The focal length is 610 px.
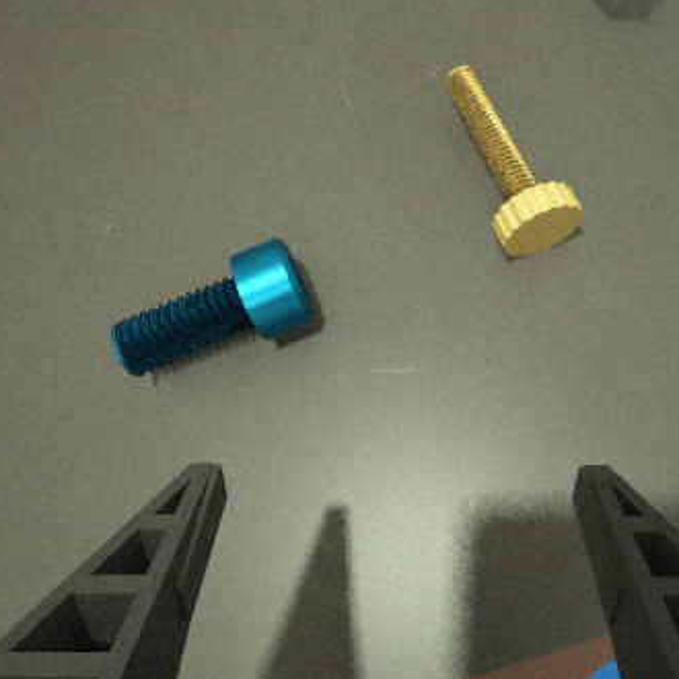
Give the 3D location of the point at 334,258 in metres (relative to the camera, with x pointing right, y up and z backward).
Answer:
(-0.001, 0.031, -0.226)

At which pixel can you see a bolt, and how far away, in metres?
[219, 311], 0.203 metres

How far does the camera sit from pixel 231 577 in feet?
0.640

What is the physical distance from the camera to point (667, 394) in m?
0.184

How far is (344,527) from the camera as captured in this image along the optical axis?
0.193 meters

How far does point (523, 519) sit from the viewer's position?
0.182 m

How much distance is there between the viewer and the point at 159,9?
294 millimetres

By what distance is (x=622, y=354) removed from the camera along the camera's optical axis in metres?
0.191

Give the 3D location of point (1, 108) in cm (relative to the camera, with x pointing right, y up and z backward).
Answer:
(-15.4, 10.8, -28.9)

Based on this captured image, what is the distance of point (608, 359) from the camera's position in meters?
0.192

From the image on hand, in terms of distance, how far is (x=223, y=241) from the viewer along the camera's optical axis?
0.238 m
